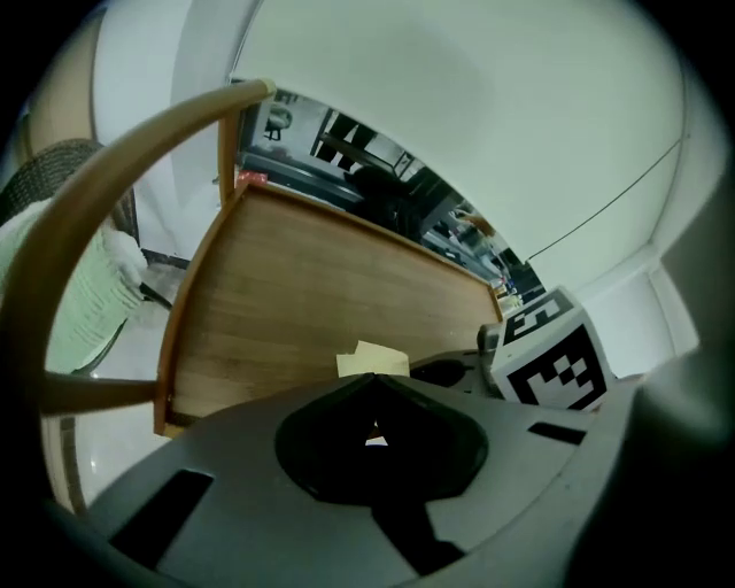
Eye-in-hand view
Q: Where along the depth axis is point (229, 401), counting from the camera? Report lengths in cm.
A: It's 10.8 centimetres away.
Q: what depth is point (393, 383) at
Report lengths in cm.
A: Looks like 9.2 centimetres.
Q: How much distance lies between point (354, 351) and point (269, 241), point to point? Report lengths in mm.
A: Roughly 165 millimetres.
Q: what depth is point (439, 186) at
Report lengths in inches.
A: The depth is 27.5 inches.
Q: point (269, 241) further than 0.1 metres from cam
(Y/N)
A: Y
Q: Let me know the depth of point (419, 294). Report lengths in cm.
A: About 29.5 centimetres from the camera.
